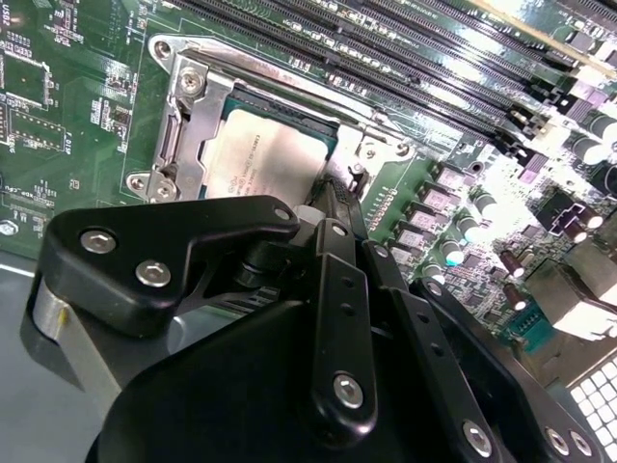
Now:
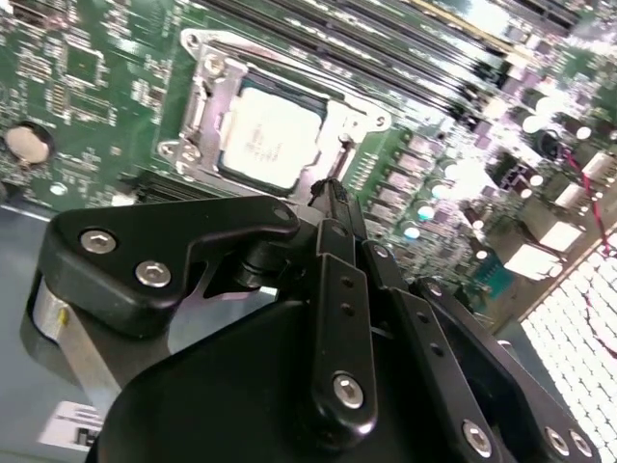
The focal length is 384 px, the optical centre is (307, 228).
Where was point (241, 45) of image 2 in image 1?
[226, 56]
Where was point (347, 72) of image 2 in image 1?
[362, 89]
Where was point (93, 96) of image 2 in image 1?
[41, 118]
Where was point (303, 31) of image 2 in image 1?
[306, 37]
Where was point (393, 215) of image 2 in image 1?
[414, 259]
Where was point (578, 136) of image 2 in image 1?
out of view
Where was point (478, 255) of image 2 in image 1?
[516, 306]
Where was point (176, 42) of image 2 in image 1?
[143, 52]
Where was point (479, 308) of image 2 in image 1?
hidden
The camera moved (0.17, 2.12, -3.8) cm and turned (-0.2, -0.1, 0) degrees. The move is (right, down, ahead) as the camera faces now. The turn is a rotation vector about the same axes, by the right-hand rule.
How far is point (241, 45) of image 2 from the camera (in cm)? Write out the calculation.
In image 1: (226, 56)
Lens distortion: small
Without the rotation = (226, 56) rotated by (0.2, 0.1, 0) degrees = (227, 54)
Shift in x = 227 − 241 = -14 px
Pixels from centre = 227 − 307 = -80 px
Depth = (focal length × move right − pixels from centre × move ahead) ÷ shift = (384 × 0.17 − (-80) × (-3.8)) ÷ (-14) = (65.28 − 304) ÷ (-14) = -238.72 ÷ (-14) = 17.1 cm
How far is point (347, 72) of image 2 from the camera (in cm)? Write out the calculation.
In image 1: (362, 89)
Lens distortion: small
Without the rotation = (362, 89) rotated by (0.2, 0.1, 0) degrees = (363, 87)
Shift in x = 363 − 347 = 16 px
Pixels from centre = 363 − 307 = 56 px
Depth = (focal length × move right − pixels from centre × move ahead) ÷ shift = (384 × 0.17 − 56 × (-3.8)) ÷ 16 = (65.28 − (-212.8)) ÷ 16 = 278.08 ÷ 16 = 17.4 cm
